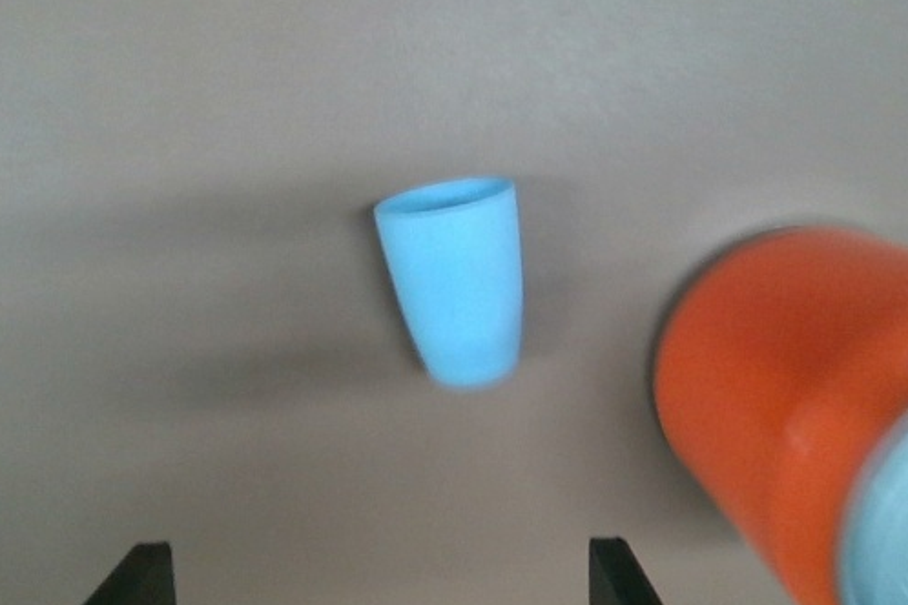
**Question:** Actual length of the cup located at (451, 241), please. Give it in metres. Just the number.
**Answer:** 0.120

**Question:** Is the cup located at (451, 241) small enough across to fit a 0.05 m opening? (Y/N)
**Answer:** N

